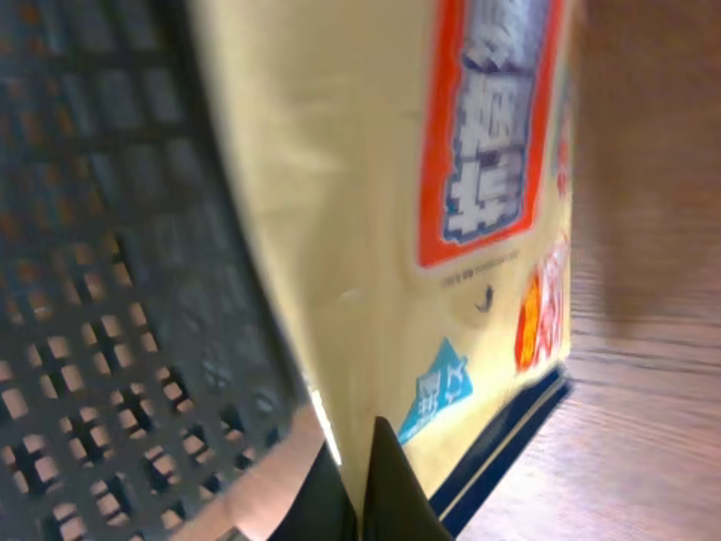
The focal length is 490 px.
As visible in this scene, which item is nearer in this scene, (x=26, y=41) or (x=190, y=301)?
(x=26, y=41)

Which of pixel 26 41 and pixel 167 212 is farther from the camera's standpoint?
pixel 167 212

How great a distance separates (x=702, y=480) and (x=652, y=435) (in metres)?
0.020

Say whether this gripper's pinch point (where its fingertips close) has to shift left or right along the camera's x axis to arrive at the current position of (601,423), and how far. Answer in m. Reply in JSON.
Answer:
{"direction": "right", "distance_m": 0.095}

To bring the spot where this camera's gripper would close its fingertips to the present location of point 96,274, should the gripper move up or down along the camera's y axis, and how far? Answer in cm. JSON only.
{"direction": "up", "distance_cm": 3.2}

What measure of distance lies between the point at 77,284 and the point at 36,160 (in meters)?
0.057

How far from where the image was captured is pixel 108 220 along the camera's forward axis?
0.233 meters

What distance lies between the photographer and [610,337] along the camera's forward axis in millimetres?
173

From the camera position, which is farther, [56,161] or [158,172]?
[158,172]

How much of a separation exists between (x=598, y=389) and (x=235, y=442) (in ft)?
0.644

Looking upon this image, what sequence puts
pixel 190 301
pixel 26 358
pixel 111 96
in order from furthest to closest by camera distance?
pixel 190 301, pixel 111 96, pixel 26 358

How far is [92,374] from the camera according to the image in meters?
0.227

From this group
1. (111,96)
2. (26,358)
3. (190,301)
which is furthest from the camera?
(190,301)

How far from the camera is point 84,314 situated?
225 millimetres

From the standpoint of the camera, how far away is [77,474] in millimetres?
222

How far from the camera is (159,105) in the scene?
253 millimetres

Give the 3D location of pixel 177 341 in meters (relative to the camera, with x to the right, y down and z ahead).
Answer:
(-0.096, 0.037, 0.256)

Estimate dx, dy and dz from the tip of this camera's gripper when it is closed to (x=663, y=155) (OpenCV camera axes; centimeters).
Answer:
(8.8, -6.7, 4.5)

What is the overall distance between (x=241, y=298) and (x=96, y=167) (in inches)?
4.00

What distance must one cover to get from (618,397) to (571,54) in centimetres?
12.2

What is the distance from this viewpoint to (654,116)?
13.8 centimetres

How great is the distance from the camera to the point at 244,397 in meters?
0.284

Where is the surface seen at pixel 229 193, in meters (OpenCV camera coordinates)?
(-0.076, -0.045, 0.282)

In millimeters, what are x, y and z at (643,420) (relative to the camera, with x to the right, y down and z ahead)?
(103, 54, 175)

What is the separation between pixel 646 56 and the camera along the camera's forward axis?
134 millimetres

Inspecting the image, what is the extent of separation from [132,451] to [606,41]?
0.260 meters

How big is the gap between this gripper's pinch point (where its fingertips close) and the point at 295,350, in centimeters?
22.5
